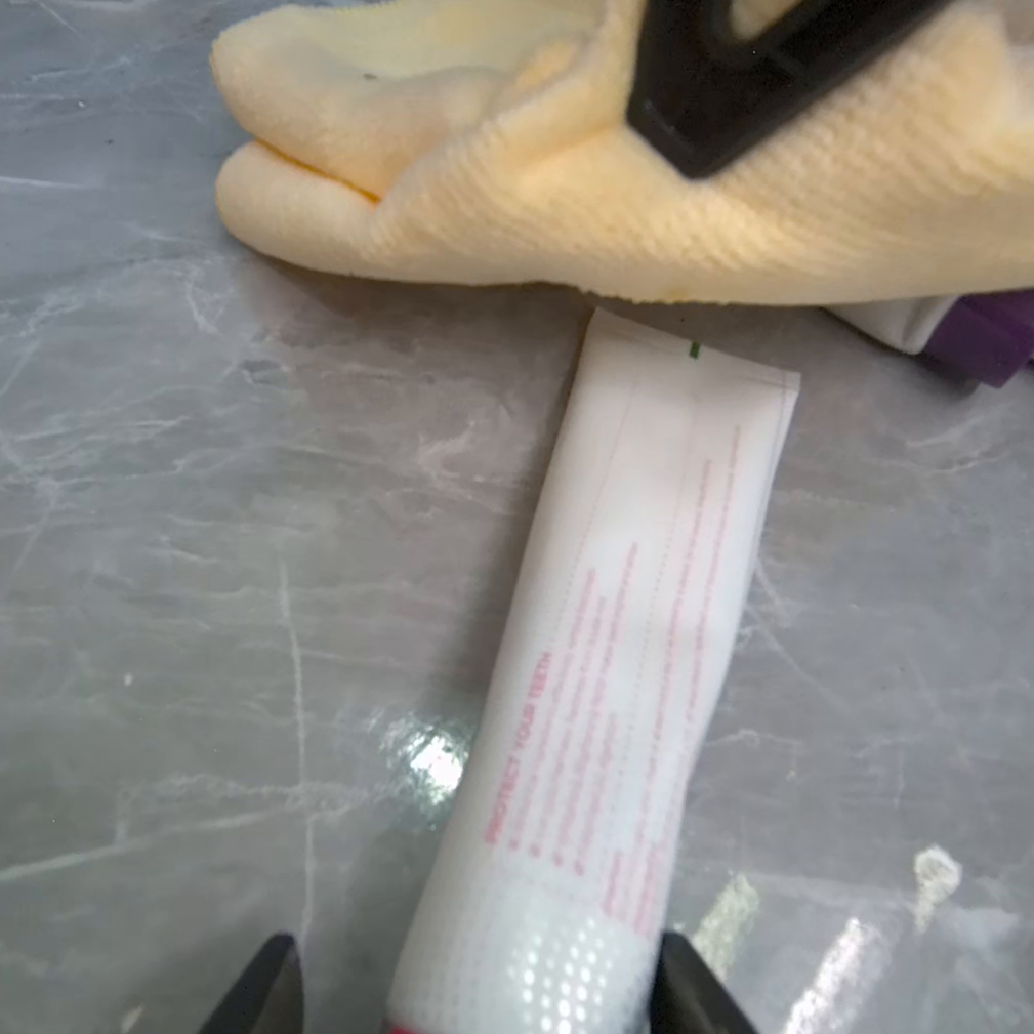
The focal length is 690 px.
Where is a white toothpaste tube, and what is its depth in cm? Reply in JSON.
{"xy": [532, 944], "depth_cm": 8.4}
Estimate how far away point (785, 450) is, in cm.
15.5
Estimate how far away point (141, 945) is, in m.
0.097
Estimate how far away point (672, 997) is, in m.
0.084
